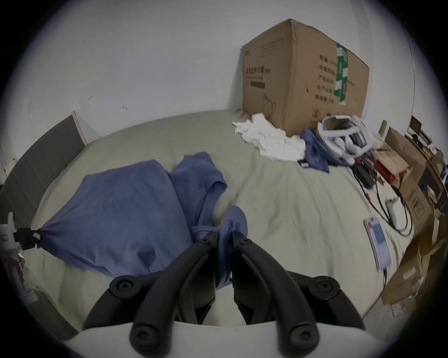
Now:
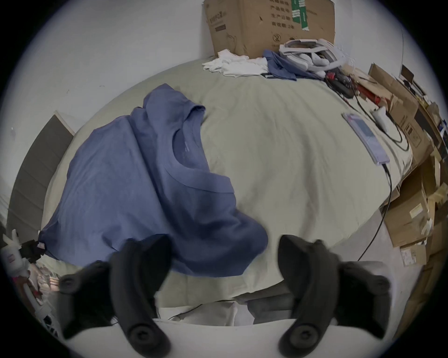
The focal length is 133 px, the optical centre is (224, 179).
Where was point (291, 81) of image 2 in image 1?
[324, 173]
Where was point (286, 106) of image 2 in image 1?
[321, 220]
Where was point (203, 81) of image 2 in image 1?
[238, 158]
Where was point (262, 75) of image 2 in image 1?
[298, 162]
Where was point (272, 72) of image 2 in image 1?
[308, 160]
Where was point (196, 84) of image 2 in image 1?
[230, 159]
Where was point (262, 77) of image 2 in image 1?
[298, 166]
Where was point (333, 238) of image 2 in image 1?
out of view
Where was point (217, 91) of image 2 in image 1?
[256, 184]
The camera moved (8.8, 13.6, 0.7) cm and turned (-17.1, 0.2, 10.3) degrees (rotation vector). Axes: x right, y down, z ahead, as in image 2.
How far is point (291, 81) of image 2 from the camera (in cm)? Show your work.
Same point in image 1: (324, 173)
Lens distortion: too large to triangulate
Depth ≈ 30.6 cm
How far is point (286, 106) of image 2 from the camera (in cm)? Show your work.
Same point in image 1: (321, 220)
Lens distortion: too large to triangulate
Depth ≈ 23.5 cm
